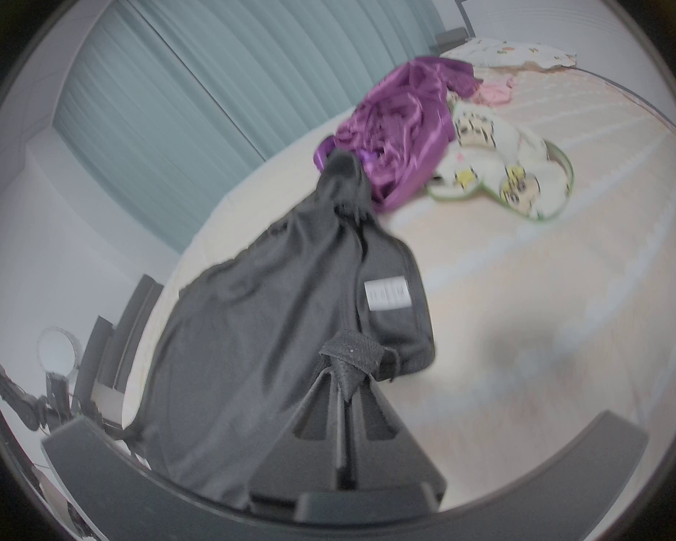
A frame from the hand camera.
Input: camera to point (209, 376) longer than camera to point (458, 135)? Format: JSON
Output: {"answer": true}
Input: How much deeper does point (367, 148) sit in the image than point (486, 281) (millimeters)? Format: JSON
Output: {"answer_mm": 117}
Input: Point (204, 261) — depth (millimeters)? Format: JSON
Output: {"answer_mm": 467}
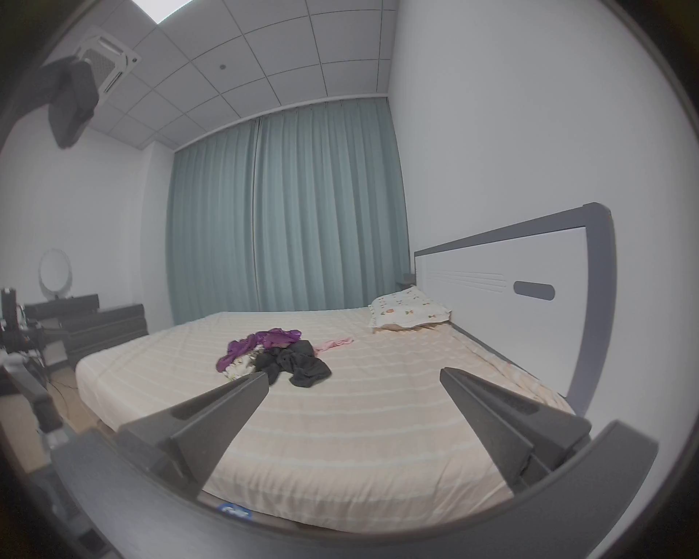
Input: camera to point (401, 329) longer than camera to point (364, 252)? Format: JSON
Output: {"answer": false}
Input: Point (423, 419) — depth (millimeters)? Format: JSON
Output: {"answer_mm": 359}
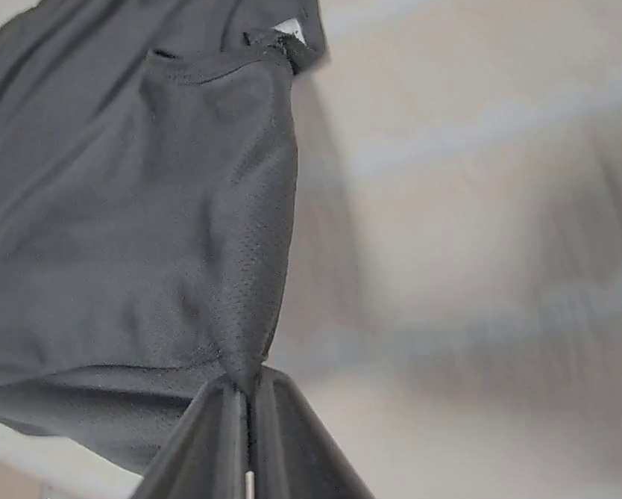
Input: camera to point (412, 280) longer than camera to point (182, 144)? Format: JSON
Output: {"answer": false}
Input: Point (404, 479) — depth (millimeters)? Format: JSON
Output: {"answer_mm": 142}
